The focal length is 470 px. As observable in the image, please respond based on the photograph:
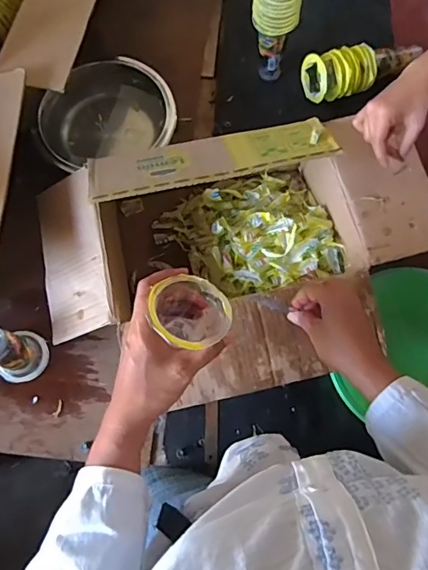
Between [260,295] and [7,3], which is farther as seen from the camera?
[7,3]

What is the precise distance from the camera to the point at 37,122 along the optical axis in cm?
74.9

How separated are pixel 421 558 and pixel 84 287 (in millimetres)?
516

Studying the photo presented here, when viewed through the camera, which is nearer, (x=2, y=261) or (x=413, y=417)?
(x=413, y=417)

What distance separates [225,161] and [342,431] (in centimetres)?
43.2

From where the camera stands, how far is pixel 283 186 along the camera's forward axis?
770 millimetres

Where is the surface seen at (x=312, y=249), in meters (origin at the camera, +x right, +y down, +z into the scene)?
(0.142, -0.051, 0.674)

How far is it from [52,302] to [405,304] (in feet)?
1.696

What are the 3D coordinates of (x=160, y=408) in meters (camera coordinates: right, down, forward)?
(-0.045, 0.104, 0.401)

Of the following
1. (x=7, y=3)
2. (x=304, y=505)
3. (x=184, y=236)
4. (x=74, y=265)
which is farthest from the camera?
(x=7, y=3)

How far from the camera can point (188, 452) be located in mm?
672

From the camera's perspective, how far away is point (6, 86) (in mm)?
680

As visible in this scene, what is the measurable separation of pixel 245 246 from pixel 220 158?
13.8cm

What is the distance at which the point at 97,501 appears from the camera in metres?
0.370

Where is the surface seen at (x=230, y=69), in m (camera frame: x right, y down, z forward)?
(0.032, -0.396, 0.864)

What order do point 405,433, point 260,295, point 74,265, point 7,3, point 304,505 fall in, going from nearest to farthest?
point 304,505
point 405,433
point 260,295
point 74,265
point 7,3

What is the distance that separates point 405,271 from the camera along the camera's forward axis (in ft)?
2.253

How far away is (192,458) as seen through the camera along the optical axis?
67.2 centimetres

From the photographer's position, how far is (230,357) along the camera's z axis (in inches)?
23.63

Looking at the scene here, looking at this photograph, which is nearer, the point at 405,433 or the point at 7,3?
the point at 405,433

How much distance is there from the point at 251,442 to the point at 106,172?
15.26 inches

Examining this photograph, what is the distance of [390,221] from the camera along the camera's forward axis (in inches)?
25.08

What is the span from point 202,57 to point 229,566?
87.3cm
